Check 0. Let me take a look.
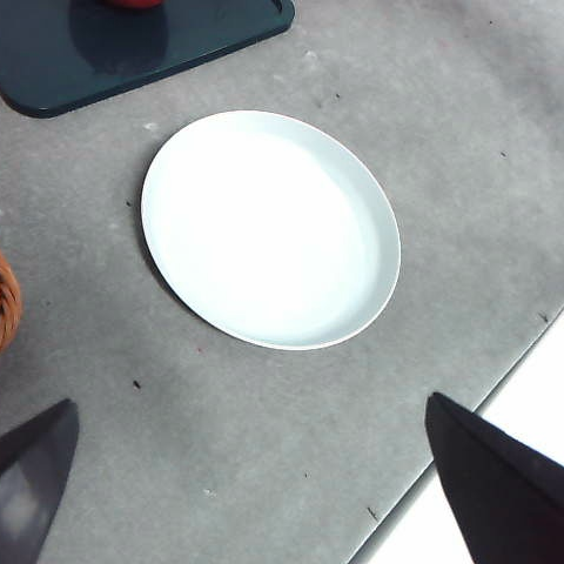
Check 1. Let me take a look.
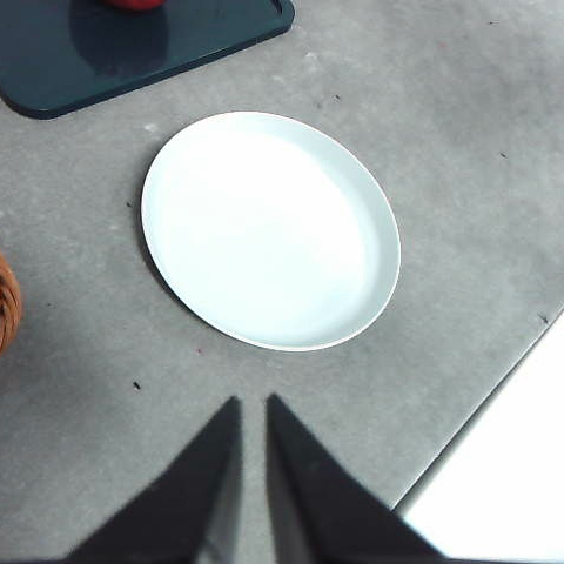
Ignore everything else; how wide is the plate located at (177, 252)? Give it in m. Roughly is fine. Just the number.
0.19
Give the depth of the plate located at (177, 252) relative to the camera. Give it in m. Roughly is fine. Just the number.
0.35
